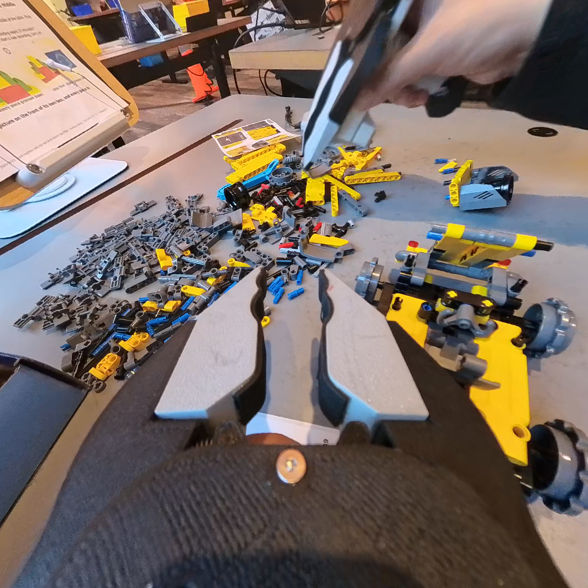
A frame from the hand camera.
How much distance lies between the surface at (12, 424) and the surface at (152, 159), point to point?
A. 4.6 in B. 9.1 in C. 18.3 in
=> C
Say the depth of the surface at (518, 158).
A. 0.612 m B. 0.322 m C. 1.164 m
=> B
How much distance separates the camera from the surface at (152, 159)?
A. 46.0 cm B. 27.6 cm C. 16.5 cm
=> A
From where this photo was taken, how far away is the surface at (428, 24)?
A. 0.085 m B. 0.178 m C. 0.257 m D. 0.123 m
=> B
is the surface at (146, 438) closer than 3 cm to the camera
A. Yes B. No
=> B
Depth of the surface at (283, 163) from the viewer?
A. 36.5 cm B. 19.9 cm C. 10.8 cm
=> A
